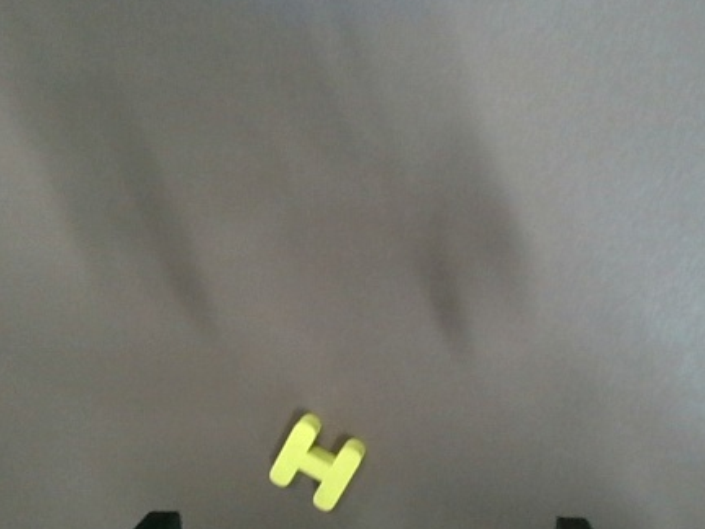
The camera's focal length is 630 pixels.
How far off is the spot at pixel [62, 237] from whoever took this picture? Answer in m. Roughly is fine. around 0.25 m
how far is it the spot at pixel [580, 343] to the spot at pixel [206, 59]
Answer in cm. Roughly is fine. around 16 cm
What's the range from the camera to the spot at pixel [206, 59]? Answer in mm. around 225 mm
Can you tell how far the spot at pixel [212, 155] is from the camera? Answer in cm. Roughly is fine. around 23 cm
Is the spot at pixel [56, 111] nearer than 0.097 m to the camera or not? no
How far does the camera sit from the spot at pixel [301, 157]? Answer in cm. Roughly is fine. around 23 cm
